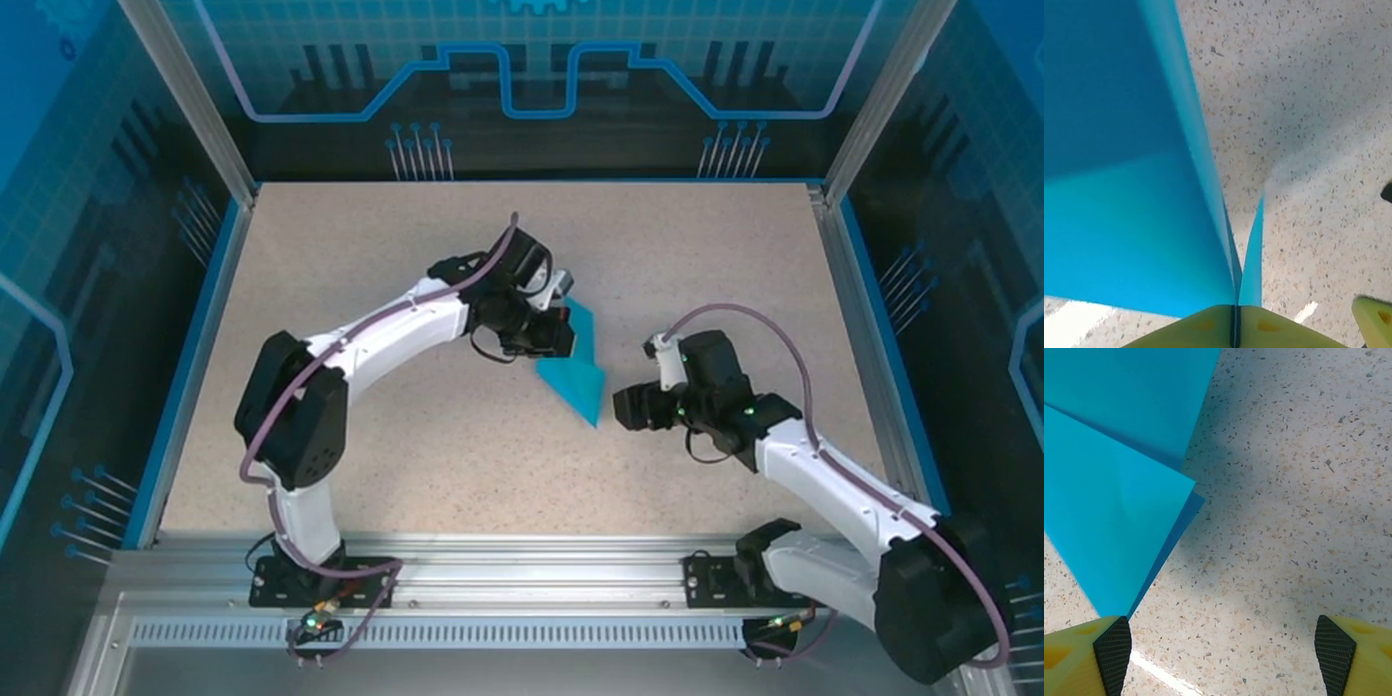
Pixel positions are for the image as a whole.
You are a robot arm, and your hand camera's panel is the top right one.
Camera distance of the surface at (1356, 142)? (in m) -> 0.301 m
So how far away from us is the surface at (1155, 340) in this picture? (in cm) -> 7.0 cm
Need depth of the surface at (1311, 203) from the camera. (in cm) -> 28.1 cm
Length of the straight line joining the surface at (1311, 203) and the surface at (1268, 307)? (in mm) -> 83 mm
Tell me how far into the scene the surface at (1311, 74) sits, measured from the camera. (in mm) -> 265 mm
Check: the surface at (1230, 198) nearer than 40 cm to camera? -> yes
